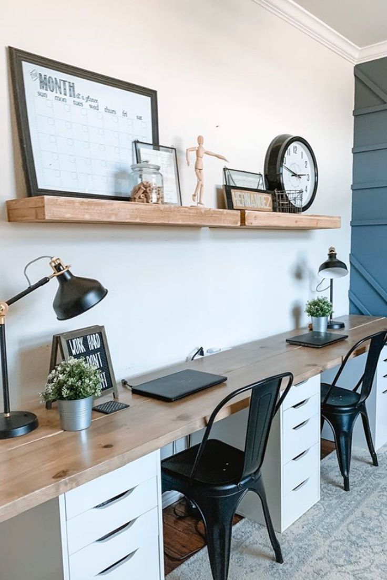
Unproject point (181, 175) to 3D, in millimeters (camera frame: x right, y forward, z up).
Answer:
(-58, 2301, 556)

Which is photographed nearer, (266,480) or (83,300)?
(83,300)

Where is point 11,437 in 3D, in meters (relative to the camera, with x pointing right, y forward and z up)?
(-0.55, 1.43, -0.45)

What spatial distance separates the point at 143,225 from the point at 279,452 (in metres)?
1.18

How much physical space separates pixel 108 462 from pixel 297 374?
42.0 inches

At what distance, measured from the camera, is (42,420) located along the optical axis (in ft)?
5.19

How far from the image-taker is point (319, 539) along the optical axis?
209cm

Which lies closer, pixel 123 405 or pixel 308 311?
pixel 123 405

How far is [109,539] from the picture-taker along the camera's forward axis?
1.34m

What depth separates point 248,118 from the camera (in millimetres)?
2711

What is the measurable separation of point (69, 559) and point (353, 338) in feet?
6.90

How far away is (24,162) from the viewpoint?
167 centimetres

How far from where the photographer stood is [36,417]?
154 cm

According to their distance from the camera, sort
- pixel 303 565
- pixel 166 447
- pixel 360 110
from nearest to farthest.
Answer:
pixel 303 565 < pixel 166 447 < pixel 360 110

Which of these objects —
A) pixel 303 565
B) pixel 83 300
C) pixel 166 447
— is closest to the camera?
pixel 83 300

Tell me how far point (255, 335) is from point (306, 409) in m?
0.71

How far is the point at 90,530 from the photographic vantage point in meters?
1.29

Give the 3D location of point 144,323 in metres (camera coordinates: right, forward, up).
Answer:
(-0.22, 2.18, -0.16)

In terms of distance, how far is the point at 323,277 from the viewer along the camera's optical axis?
3.25m

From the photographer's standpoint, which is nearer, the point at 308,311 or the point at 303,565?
the point at 303,565

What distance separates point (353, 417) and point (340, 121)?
7.31 ft

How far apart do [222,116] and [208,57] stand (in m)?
0.30

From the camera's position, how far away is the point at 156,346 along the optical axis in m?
2.24
